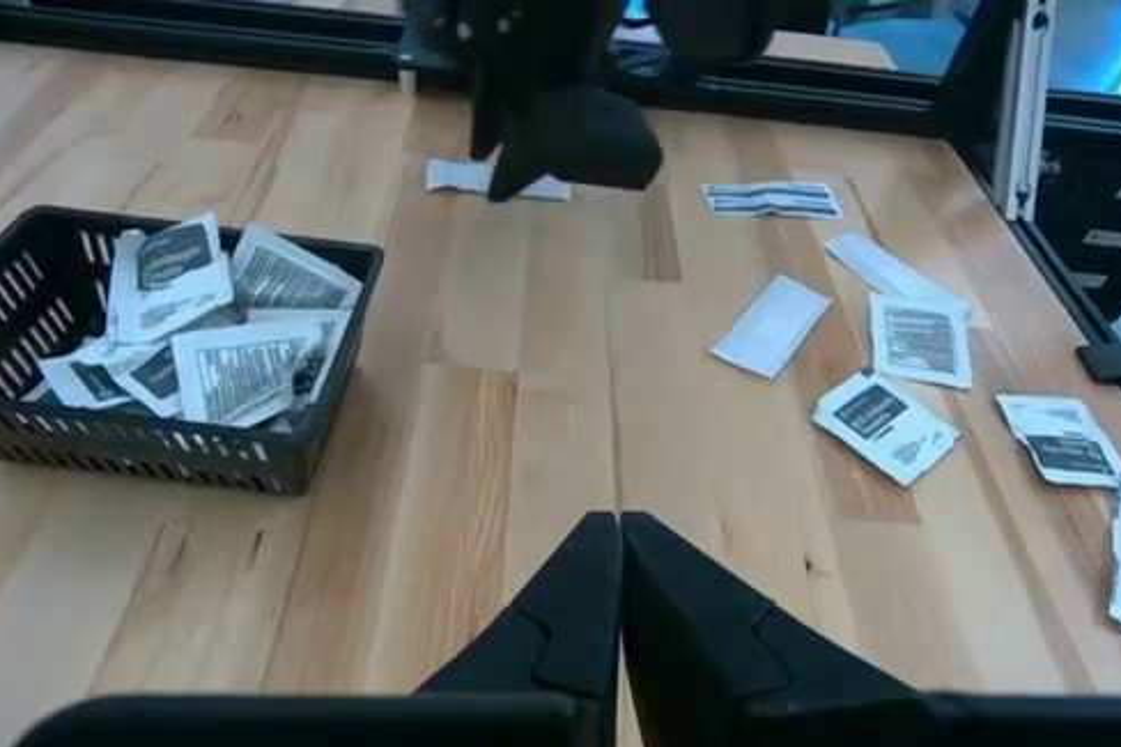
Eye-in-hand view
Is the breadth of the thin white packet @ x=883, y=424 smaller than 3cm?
No.
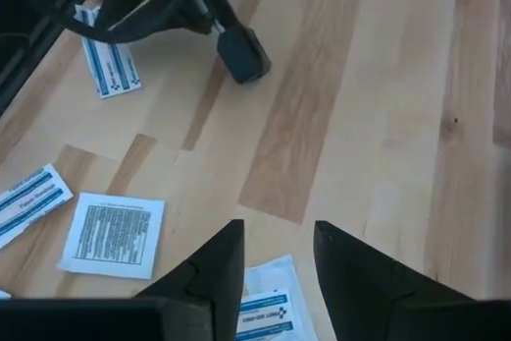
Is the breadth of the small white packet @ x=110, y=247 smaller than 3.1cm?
No.
